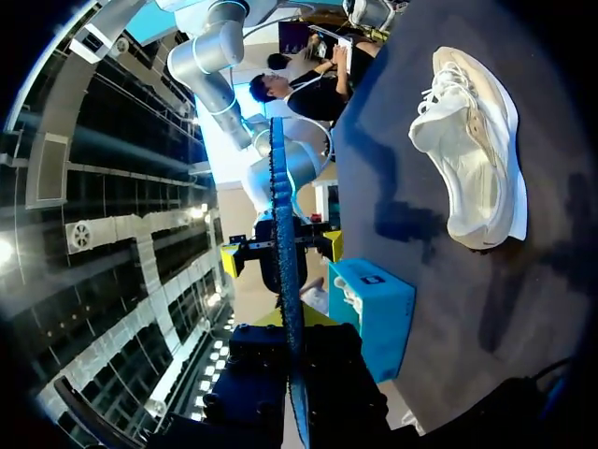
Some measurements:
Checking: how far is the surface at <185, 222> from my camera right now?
Looks like 534.8 cm.
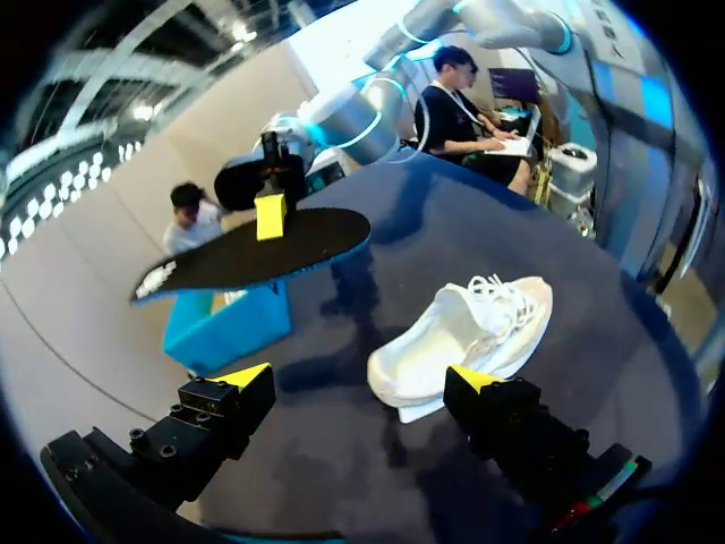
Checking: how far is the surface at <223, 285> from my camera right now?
Looks like 14.3 cm.
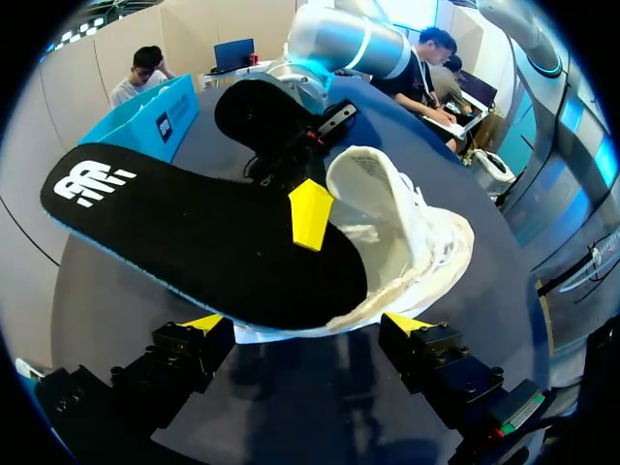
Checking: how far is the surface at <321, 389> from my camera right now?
Looks like 15.0 cm.
